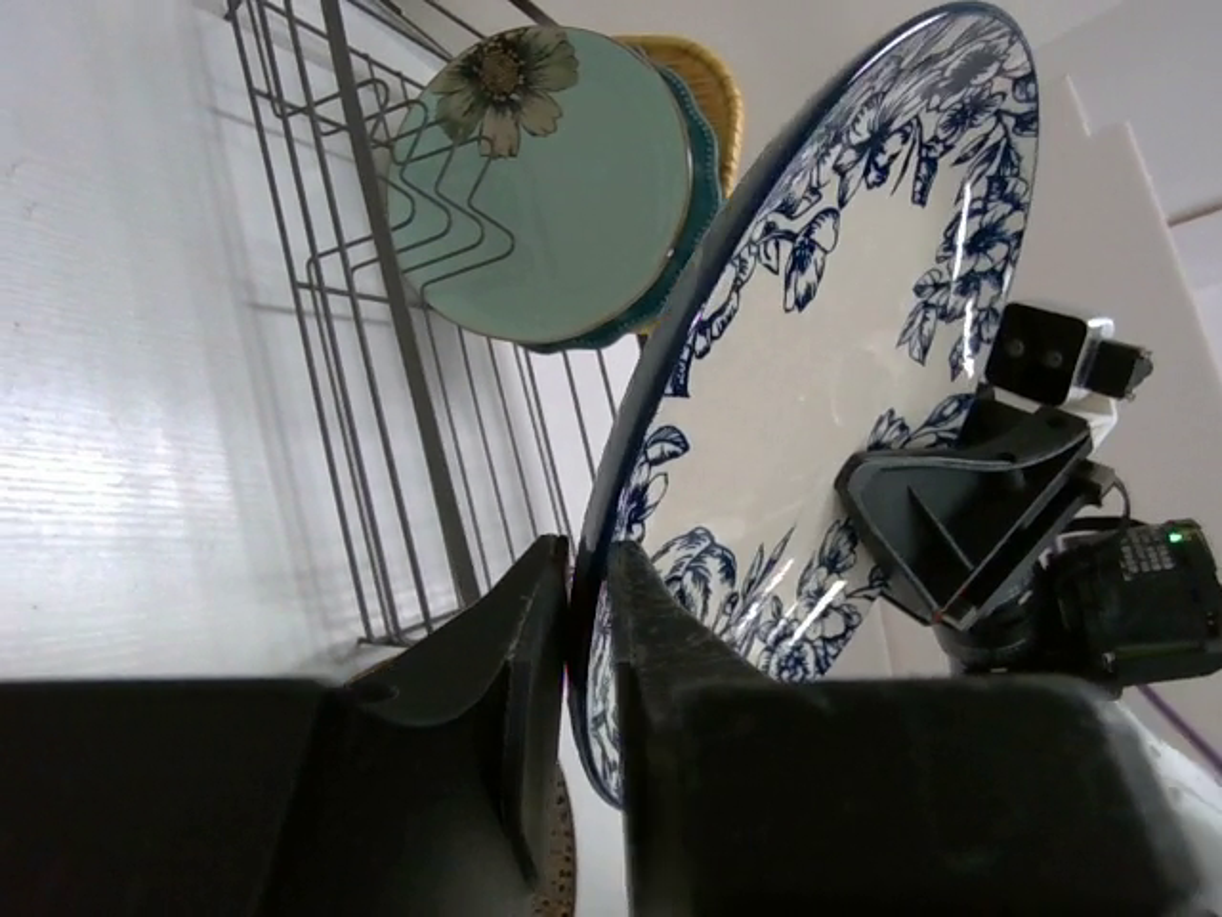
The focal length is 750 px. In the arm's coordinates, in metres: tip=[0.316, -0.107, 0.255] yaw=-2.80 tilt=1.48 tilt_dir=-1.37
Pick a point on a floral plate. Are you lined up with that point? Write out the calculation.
Floral plate: at (829, 325)
Going straight down, the gripper lands at: (20, 694)
Gap right in the image ~ 0.048 m
Gap up in the image ~ 0.071 m
Image right, in the arm's axes = (cos(yaw), sin(yaw)) = (cos(-2.80), sin(-2.80)) = (-0.942, -0.335)
Image up, in the arm's axes = (-sin(yaw), cos(yaw)) = (0.335, -0.942)
Move = gap right * image right + gap up * image up = 0.048 * (-0.942, -0.335) + 0.071 * (0.335, -0.942) = (-0.021, -0.083) m
Goal = tip + move = (0.316, -0.107) + (-0.021, -0.083) = (0.295, -0.190) m
Distance to move = sqrt((-0.021)**2 + (-0.083)**2) = 0.086 m
Lined up (within 0.02 m)? 0.086 >= 0.02, so no
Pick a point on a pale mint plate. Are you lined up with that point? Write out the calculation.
Pale mint plate: at (541, 170)
Going straight down, the gripper lands at: (20, 694)
Gap right in the image ~ 0.123 m
Gap up in the image ~ 0.321 m
Image right, in the arm's axes = (cos(yaw), sin(yaw)) = (cos(-2.80), sin(-2.80)) = (-0.942, -0.335)
Image up, in the arm's axes = (-sin(yaw), cos(yaw)) = (0.335, -0.942)
Move = gap right * image right + gap up * image up = 0.123 * (-0.942, -0.335) + 0.321 * (0.335, -0.942) = (-0.008, -0.344) m
Goal = tip + move = (0.316, -0.107) + (-0.008, -0.344) = (0.308, -0.451) m
Distance to move = sqrt((-0.008)**2 + (-0.344)**2) = 0.344 m
Lined up (within 0.02 m)? 0.344 >= 0.02, so no
